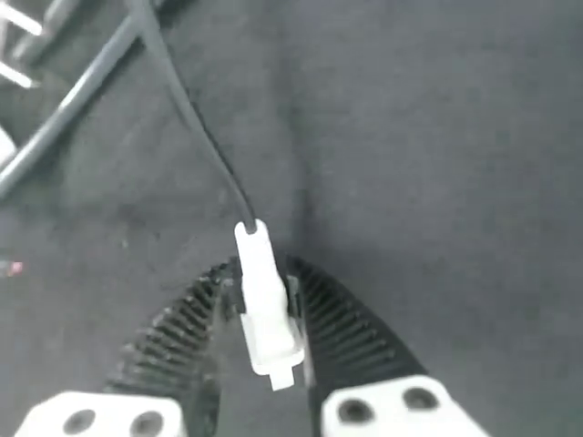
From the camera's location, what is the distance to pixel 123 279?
13.6cm

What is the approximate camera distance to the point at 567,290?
0.14 meters

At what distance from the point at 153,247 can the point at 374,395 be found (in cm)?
8.2

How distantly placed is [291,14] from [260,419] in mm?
146

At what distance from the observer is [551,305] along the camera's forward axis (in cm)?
14.1

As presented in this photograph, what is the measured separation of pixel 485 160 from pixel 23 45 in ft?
0.41

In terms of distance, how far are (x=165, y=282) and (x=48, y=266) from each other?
0.04 m

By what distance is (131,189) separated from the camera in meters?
0.12

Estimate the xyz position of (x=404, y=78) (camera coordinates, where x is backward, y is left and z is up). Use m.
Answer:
(-0.108, -0.031, 0.035)

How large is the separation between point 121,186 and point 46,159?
22 millimetres

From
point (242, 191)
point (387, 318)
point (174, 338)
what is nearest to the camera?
point (174, 338)

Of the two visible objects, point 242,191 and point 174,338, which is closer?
point 174,338

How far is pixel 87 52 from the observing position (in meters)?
0.10

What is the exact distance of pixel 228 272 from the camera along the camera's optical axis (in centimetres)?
12.2

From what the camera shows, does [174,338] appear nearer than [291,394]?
Yes

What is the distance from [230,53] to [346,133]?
0.122 ft

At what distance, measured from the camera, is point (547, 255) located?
0.13 metres

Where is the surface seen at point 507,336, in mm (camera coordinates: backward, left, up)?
(-147, -79, -44)

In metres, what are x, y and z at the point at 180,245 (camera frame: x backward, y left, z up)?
(-0.130, 0.033, -0.011)

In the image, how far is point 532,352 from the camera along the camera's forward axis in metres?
0.15

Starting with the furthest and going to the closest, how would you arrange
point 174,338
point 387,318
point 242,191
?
point 387,318, point 242,191, point 174,338

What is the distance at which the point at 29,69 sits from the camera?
10.7 cm

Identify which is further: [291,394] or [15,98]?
[291,394]
